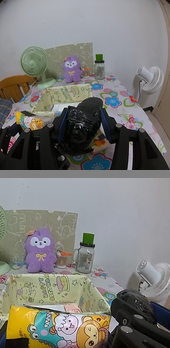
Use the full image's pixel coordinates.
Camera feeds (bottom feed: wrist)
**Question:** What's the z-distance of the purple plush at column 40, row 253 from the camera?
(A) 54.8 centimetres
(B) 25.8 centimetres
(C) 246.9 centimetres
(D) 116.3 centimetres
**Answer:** A

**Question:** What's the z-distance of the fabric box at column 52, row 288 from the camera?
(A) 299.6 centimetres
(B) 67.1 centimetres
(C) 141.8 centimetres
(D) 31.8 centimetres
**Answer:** D

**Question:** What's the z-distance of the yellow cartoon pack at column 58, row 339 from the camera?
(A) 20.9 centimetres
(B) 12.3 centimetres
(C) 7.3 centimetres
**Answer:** C

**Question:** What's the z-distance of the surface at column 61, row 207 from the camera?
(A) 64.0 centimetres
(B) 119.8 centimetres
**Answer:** A

